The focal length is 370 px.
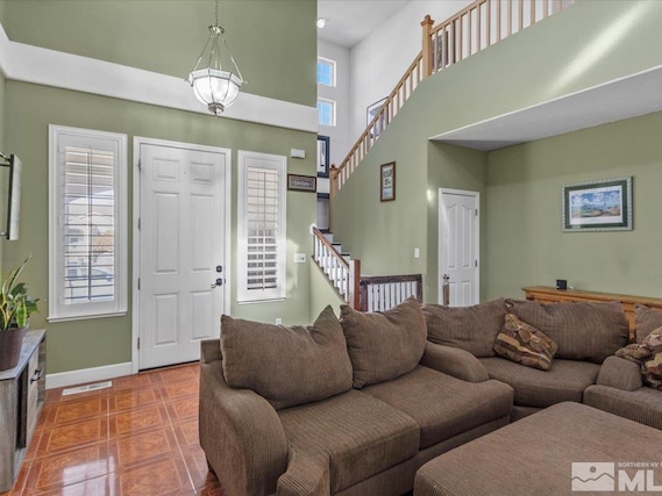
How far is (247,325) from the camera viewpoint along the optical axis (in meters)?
2.04

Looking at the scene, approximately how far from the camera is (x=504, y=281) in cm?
547

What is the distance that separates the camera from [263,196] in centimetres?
455

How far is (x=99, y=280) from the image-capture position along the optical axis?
140 inches

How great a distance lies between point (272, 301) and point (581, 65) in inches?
157

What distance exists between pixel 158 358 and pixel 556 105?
15.8 feet

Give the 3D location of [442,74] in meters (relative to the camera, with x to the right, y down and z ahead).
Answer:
(1.43, -2.22, 4.85)

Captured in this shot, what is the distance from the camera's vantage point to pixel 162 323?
12.8 feet

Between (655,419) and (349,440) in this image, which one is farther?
(655,419)

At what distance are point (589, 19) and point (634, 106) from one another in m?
1.06

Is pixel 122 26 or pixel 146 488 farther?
pixel 122 26

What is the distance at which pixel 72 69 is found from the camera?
3.43m

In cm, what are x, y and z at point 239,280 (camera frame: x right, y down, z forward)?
(-109, 38, 438)

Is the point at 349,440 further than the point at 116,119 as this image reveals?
No

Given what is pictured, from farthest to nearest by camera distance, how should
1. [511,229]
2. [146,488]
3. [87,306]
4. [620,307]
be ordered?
[511,229] → [87,306] → [620,307] → [146,488]

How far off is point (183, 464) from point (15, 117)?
3.26m

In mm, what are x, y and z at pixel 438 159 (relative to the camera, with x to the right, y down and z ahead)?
(1447, -1199, 5128)

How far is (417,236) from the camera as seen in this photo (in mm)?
5206

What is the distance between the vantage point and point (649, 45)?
3.06 metres

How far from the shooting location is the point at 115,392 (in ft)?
10.9

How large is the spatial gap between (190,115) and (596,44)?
13.0 feet

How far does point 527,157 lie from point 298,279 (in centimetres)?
352

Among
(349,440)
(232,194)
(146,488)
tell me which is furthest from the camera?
(232,194)
